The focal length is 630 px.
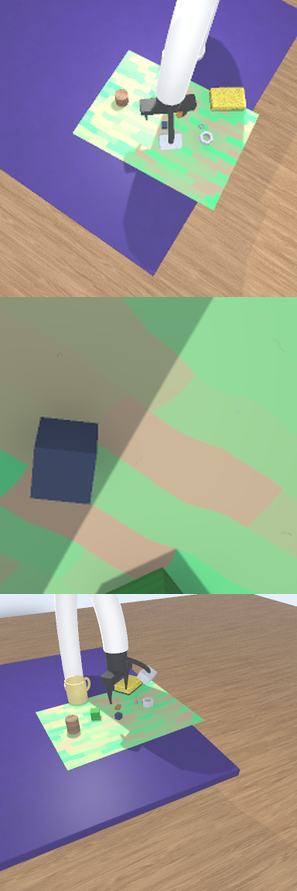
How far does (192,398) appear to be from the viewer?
0.21 meters

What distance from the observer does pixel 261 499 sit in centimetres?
23.0

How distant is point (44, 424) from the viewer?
0.20m

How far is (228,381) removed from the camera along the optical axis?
0.20 meters

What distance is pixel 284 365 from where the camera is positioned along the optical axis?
203mm

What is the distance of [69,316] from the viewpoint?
0.627 feet

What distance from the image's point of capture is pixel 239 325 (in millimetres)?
195

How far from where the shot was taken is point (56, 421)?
20.7cm
